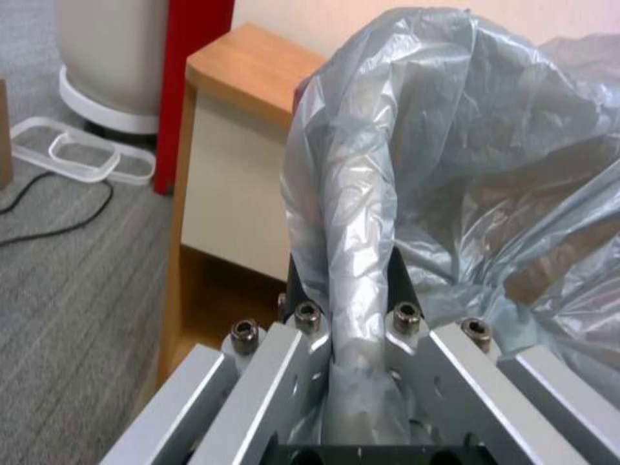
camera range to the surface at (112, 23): 79.1 cm
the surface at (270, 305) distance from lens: 66.7 cm
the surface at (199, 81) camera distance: 29.3 cm
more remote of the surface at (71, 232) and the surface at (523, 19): the surface at (71, 232)
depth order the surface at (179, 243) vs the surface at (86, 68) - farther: the surface at (86, 68)
